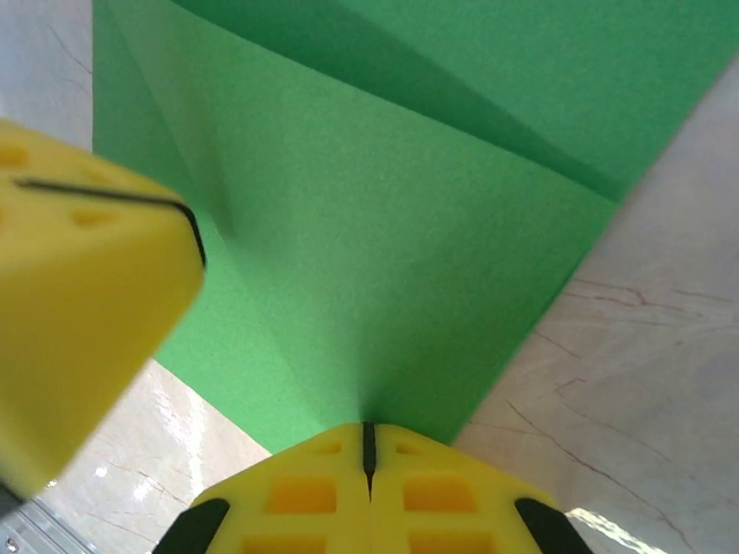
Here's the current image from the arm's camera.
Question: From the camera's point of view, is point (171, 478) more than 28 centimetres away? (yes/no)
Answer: no

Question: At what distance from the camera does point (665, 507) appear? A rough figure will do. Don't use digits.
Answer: seven centimetres

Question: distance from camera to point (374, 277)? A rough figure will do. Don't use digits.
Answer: eight centimetres

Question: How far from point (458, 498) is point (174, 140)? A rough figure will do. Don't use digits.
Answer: eight centimetres

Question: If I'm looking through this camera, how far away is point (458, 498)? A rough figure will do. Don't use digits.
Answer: seven centimetres

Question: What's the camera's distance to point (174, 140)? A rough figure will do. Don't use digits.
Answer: nine centimetres

